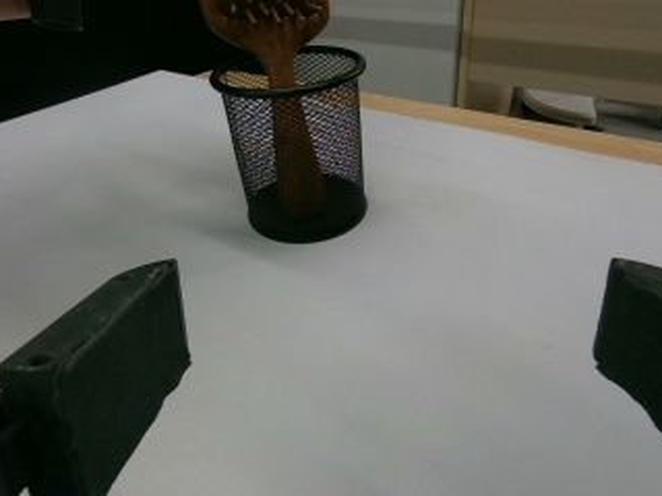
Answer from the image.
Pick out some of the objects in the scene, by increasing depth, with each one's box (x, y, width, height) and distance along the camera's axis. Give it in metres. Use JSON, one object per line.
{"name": "black mesh pen holder", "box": [211, 45, 155, 199], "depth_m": 0.257}
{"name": "brown wooden hairbrush", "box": [201, 0, 128, 217], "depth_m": 0.264}

